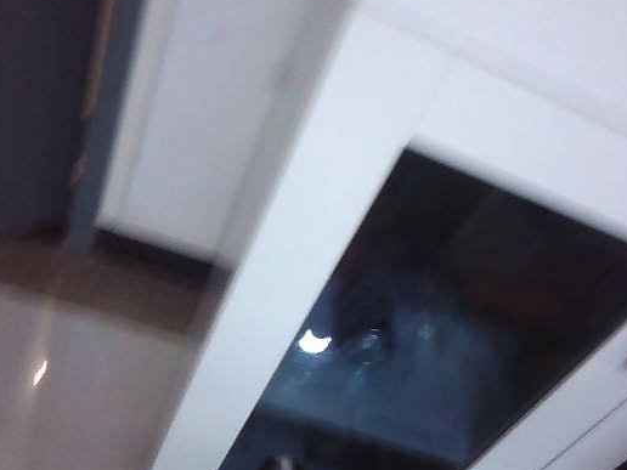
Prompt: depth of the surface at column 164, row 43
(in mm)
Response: Roughly 675 millimeters.

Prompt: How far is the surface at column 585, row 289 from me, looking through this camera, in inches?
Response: 18 inches, roughly.

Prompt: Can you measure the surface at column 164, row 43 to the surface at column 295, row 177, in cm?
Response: Estimated: 36 centimeters.

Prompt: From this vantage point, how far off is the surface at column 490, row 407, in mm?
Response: 576 millimeters.

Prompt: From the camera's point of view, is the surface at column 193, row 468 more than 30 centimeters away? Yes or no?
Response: yes

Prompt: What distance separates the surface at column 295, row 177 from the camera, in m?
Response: Depth: 0.41 meters.

